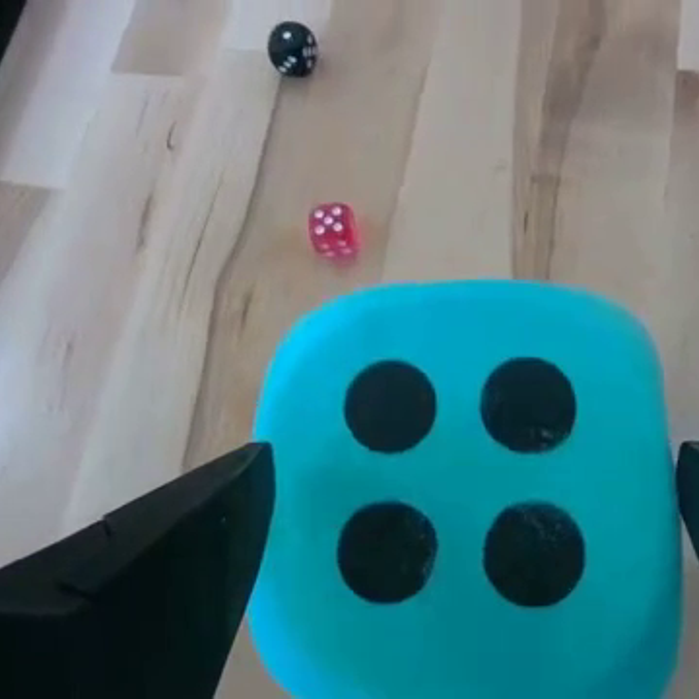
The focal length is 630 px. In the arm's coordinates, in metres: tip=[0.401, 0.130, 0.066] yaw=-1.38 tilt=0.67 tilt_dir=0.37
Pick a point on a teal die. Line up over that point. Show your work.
Teal die: pixel (468, 579)
Spot straight below the gripper: (479, 465)
Gap right in the image ~ -0.002 m
Gap up in the image ~ -0.019 m
Image right, in the arm's axes = (cos(yaw), sin(yaw)) = (cos(-1.38), sin(-1.38)) = (0.190, -0.982)
Image up, in the arm's axes = (-sin(yaw), cos(yaw)) = (0.982, 0.190)
Move = gap right * image right + gap up * image up = -0.002 * (0.190, -0.982) + (-0.019) * (0.982, 0.190) = (-0.019, -0.002) m
New position = tip + move = (0.401, 0.130) + (-0.019, -0.002) = (0.382, 0.128) m
Distance to move = sqrt((-0.019)**2 + (-0.002)**2) = 0.019 m
Lined up to begin with (within 0.02 m)? 0.019 < 0.02, so yes
